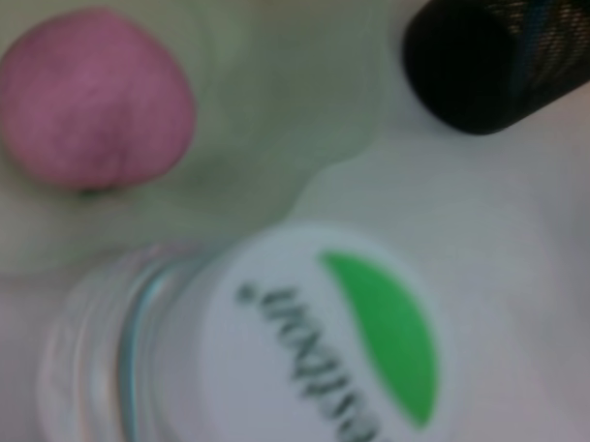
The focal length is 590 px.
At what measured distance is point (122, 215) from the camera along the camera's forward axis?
0.769 feet

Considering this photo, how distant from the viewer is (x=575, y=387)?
11.81 inches

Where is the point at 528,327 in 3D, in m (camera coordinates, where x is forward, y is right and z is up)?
(0.298, 0.116, -0.053)

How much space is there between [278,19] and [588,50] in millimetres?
137

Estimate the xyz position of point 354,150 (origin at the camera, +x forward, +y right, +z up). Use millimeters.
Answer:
(286, 29, 34)

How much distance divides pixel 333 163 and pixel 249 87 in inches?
2.09

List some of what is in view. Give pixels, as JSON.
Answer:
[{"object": "white cap", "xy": [339, 346]}]

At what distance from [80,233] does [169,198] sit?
37 millimetres

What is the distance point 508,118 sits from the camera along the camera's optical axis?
30.1cm

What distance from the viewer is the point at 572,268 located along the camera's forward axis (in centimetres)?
31.9

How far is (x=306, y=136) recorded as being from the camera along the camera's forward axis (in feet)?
0.912

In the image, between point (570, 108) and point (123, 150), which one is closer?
point (123, 150)

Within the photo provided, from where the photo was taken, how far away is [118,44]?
186mm

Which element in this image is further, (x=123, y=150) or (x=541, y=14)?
(x=541, y=14)

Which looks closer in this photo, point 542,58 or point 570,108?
point 542,58

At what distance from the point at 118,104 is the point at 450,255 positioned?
0.178 metres

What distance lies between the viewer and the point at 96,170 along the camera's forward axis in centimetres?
19.5

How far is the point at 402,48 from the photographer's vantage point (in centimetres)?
31.4
